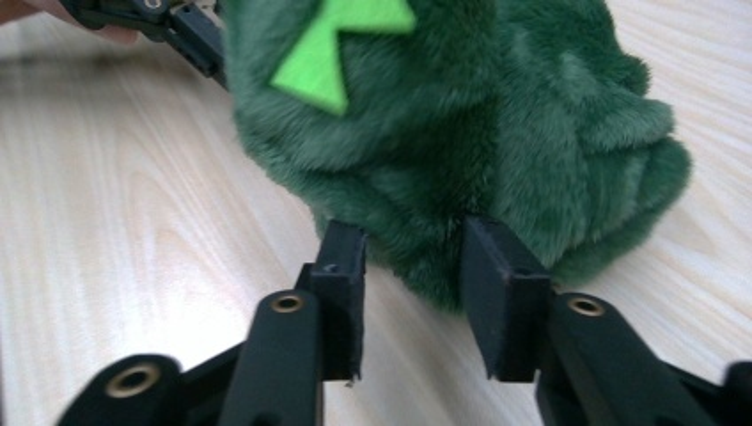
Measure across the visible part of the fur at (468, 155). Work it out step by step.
Real span ≈ 13.9 cm
Edges: (249, 155), (689, 155)
Span in the image = 689 − 249 = 440 px
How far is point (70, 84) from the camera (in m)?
0.244
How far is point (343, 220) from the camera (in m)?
0.092
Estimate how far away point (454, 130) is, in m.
0.104
